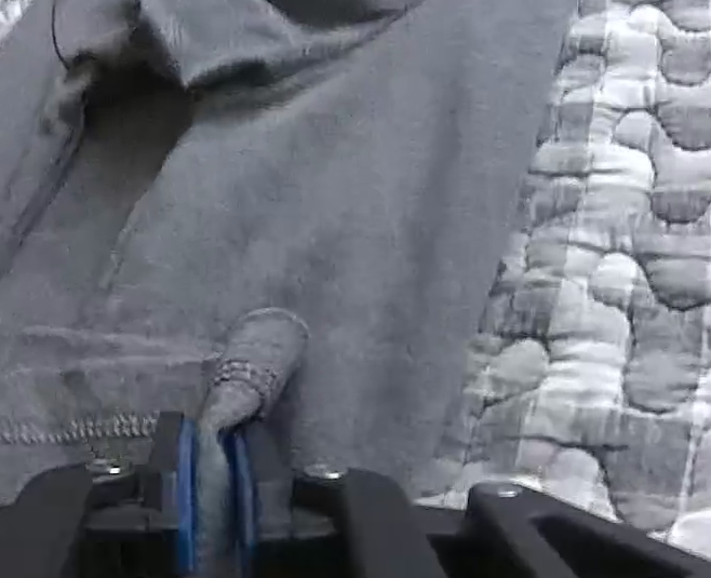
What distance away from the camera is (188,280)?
0.202 meters

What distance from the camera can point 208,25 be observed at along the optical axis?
0.858 ft

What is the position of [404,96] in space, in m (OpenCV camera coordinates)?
(0.015, -0.054, 0.225)

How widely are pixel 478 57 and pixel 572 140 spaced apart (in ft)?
0.129

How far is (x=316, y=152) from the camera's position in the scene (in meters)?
0.221

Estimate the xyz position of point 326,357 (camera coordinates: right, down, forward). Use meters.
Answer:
(-0.006, 0.015, 0.176)

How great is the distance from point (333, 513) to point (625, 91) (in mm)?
165

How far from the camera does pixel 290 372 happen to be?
170 mm

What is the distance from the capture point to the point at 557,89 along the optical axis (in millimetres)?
224

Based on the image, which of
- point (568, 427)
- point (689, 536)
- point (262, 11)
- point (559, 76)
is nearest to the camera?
point (689, 536)

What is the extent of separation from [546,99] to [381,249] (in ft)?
0.223

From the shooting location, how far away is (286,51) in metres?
0.254

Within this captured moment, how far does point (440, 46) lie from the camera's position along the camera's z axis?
23.6 centimetres

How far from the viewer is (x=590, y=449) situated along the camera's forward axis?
155mm

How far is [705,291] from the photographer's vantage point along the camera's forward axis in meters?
0.168

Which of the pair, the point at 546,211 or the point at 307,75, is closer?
the point at 546,211

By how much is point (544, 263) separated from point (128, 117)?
165mm

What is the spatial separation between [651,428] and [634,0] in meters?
0.150

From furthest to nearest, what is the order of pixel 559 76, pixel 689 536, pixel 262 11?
pixel 262 11 → pixel 559 76 → pixel 689 536

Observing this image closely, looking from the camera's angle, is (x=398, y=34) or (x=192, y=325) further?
(x=398, y=34)

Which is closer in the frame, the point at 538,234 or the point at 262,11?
the point at 538,234

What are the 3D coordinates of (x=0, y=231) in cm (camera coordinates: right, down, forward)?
(-12.1, -1.9, 25.6)
